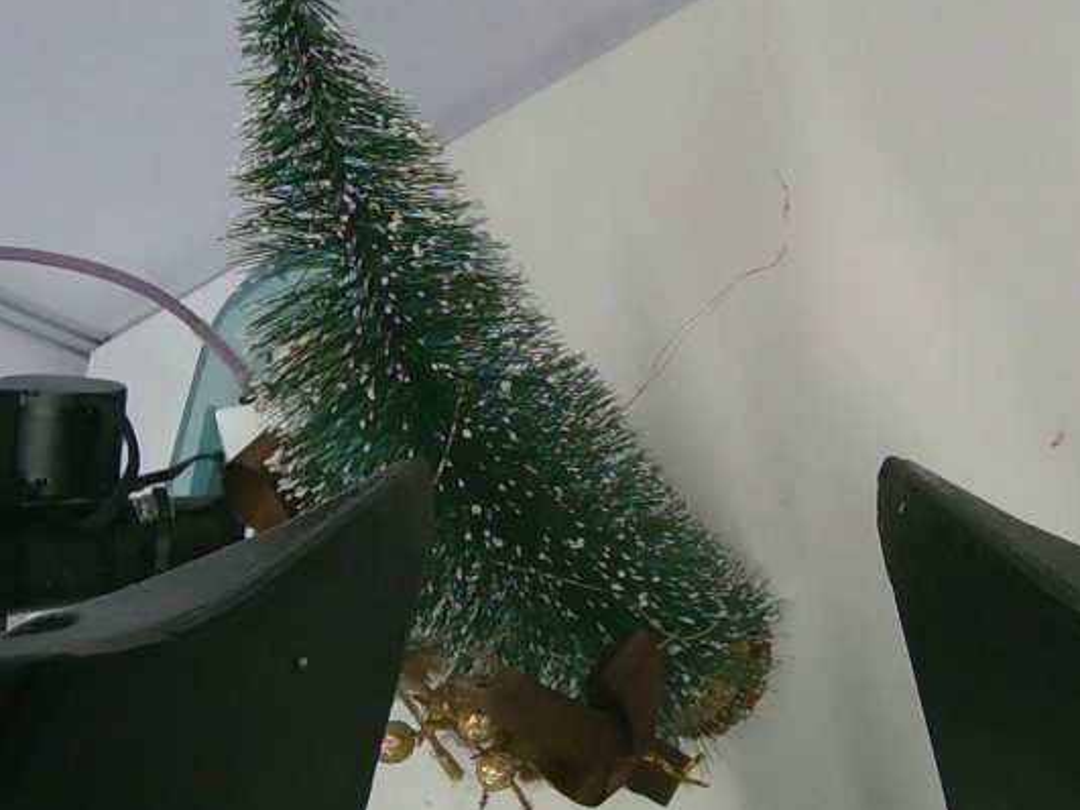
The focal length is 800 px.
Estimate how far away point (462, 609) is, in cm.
22.1
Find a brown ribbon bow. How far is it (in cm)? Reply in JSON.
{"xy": [596, 747], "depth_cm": 23.9}
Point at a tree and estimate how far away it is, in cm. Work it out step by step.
Location: (415, 349)
Edge pixels: (278, 463), (523, 288)
Size in the image = sqrt((523 - 278)**2 + (463 - 288)**2) = 301 px
True size ~ 8.1 cm
Distance = focal length * true size / size in the image = 800 * 8.1 / 301 = 21.5 cm
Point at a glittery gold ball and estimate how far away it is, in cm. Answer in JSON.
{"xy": [497, 768], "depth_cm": 24.9}
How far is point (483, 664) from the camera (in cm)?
22.5
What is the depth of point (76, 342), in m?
0.973
